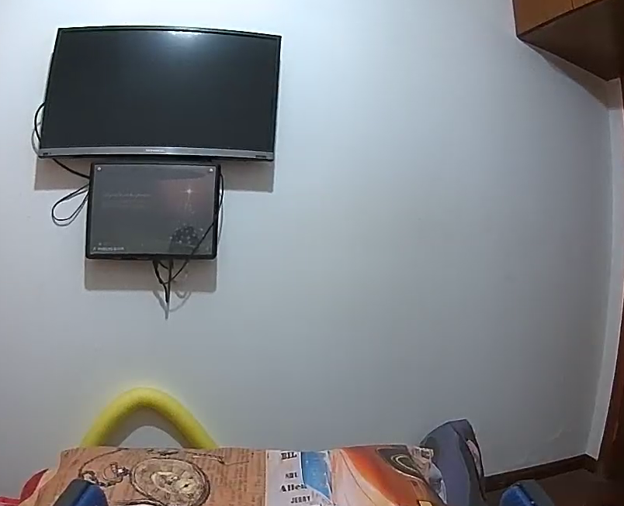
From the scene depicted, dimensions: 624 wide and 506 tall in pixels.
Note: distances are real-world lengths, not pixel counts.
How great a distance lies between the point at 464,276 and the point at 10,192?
1606mm

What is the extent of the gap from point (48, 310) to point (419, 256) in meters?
1.260

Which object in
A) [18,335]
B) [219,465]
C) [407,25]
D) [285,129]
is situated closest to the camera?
[219,465]

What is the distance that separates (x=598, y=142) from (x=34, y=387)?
8.487 feet

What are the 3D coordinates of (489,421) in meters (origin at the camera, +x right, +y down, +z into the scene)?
(0.749, 0.680, 1.806)

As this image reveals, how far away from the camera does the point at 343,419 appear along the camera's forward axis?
5.244 ft

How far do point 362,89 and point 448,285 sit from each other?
77.8 centimetres

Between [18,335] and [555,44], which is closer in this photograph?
[18,335]

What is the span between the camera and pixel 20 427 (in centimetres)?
125.1

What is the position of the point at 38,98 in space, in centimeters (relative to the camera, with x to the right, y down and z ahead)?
(-85.6, -53.9, 129.9)

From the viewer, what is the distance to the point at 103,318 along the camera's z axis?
4.459 feet

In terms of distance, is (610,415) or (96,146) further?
(610,415)

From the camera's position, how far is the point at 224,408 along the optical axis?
57.94 inches

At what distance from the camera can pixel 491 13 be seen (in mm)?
1817

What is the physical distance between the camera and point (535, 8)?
1.706 m

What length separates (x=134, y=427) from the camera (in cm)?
136.1

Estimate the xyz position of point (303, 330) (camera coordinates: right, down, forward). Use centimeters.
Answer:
(-2.9, 25.4, 155.5)

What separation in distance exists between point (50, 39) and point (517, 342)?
6.878 feet

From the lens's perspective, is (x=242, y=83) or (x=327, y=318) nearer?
(x=242, y=83)

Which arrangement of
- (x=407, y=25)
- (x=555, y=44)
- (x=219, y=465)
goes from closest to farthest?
(x=219, y=465)
(x=407, y=25)
(x=555, y=44)

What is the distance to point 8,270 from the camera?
1264 millimetres

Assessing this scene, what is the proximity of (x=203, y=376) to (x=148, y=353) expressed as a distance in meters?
0.192

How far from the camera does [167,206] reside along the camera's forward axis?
1350 mm
